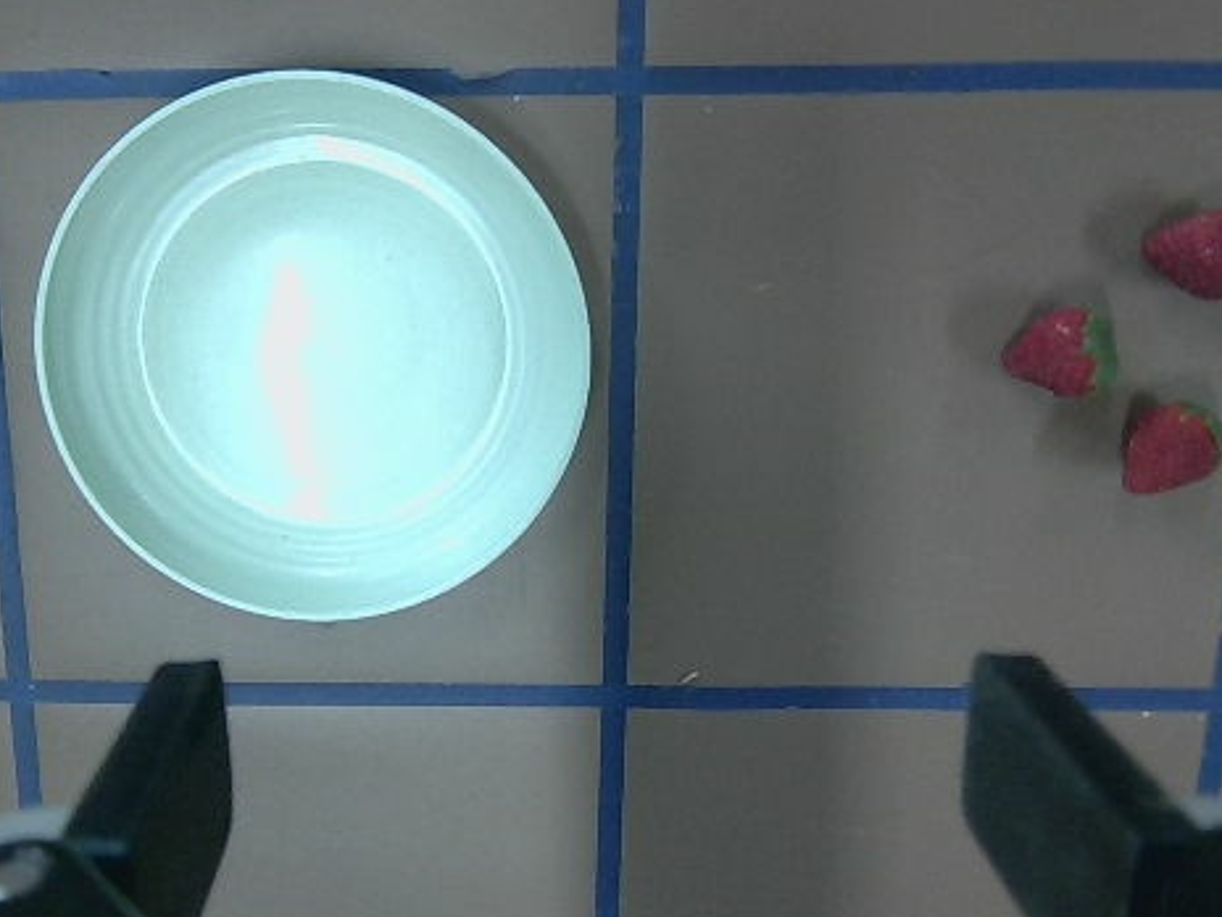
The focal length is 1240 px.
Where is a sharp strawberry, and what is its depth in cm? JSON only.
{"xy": [1173, 446], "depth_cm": 43.3}
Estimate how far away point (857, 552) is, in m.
0.472
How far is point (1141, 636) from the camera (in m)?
0.477
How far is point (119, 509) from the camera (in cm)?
45.3
